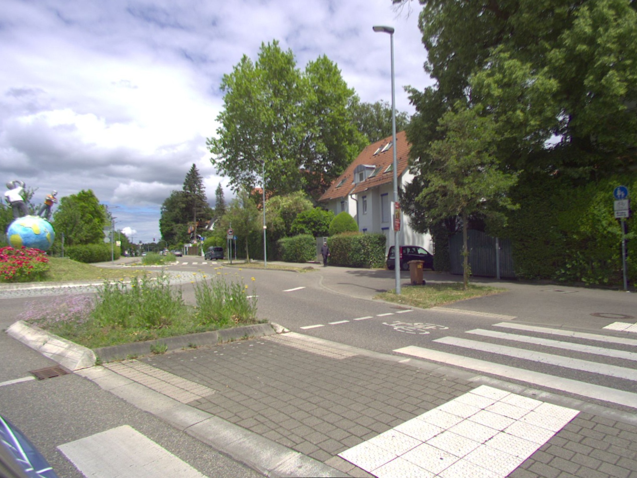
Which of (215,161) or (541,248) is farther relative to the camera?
(215,161)

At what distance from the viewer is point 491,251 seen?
16.9 m

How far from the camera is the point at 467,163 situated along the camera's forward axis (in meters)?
12.1

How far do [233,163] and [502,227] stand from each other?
3645cm

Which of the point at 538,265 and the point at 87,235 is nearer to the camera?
the point at 538,265

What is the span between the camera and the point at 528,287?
1330 cm

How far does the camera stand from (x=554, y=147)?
16.1 m

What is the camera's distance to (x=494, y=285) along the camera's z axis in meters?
14.3

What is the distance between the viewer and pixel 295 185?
48667 millimetres

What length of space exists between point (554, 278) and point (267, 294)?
33.9 ft

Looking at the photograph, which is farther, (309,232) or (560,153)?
(309,232)

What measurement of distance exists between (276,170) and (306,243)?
56.5 ft

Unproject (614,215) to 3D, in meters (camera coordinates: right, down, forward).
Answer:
(9.18, -0.70, 12.11)

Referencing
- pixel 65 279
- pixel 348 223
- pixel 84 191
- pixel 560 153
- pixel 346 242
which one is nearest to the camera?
pixel 560 153

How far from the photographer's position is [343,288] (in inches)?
565

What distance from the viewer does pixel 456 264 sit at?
1879 centimetres

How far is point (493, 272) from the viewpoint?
1685 cm

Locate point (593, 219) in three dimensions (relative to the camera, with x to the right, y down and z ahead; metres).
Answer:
(9.07, -0.62, 12.90)

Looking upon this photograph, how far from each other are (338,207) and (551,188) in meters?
24.0

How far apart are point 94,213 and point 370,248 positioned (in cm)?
4435

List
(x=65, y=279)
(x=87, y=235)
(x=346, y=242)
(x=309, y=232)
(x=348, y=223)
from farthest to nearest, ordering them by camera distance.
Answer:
(x=87, y=235)
(x=309, y=232)
(x=348, y=223)
(x=346, y=242)
(x=65, y=279)

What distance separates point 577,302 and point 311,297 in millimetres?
6961

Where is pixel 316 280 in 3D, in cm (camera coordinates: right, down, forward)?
(-6, 189, 1855)
